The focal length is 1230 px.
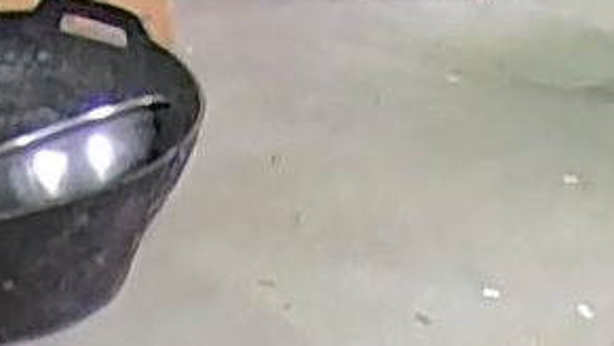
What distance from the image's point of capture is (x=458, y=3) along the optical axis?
203.1cm

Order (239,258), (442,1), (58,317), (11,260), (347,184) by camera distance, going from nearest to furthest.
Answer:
1. (11,260)
2. (58,317)
3. (239,258)
4. (347,184)
5. (442,1)

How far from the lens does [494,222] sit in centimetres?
147.5

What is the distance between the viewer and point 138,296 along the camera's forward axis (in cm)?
135.1

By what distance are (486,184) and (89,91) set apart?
0.503 m

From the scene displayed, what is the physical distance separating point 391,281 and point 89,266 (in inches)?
13.81

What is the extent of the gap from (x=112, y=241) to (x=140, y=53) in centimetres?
24.8

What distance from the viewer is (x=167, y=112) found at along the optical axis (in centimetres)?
133.6

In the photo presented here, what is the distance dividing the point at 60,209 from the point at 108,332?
0.198 m

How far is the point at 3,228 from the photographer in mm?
1122

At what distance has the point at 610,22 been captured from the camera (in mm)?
1950

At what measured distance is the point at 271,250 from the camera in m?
1.448

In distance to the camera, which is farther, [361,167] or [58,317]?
[361,167]

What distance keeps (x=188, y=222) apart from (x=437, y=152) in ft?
1.198

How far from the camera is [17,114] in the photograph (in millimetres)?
1468

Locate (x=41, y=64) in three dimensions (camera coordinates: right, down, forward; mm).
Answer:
(-312, -128, 1451)

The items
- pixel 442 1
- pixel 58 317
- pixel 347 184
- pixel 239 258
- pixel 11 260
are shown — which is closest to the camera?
pixel 11 260

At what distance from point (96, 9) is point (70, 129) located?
0.334 meters

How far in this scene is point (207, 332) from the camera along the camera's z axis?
1.292 metres

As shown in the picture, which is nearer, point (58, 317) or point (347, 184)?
point (58, 317)

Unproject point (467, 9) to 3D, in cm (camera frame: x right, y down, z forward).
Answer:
(26.5, -27.0, 200.4)

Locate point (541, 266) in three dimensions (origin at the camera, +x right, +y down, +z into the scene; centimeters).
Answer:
(27.0, 10.8, 141.1)

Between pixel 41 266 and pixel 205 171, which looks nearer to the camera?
pixel 41 266
